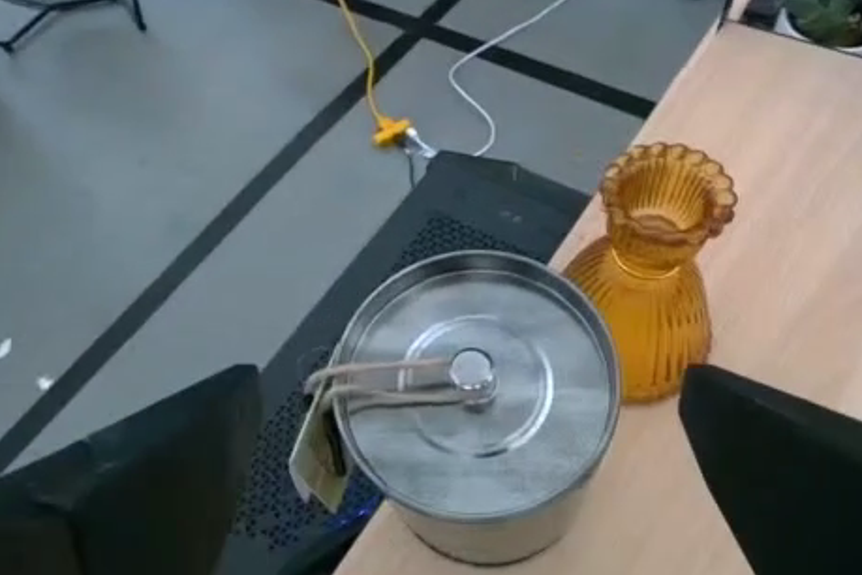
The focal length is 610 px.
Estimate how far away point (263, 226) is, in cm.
158.8
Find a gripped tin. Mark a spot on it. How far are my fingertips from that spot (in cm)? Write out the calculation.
Where the fingertips would meet: at (478, 398), depth ≈ 11.0 cm
Gripped tin: at (481, 465), depth ≈ 15.3 cm
Forward = object depth - fingertip depth = 15.3 - 11.0 = 4.3 cm
Right of the fingertips ≈ 0.5 cm
Down from the fingertips ≈ 2.5 cm
Total distance = √(forward² + right² + down²) = √(4.3² + 0.5² + 2.5²) = 5.0 cm
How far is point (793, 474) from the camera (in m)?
0.079
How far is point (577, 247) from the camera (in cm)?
28.5
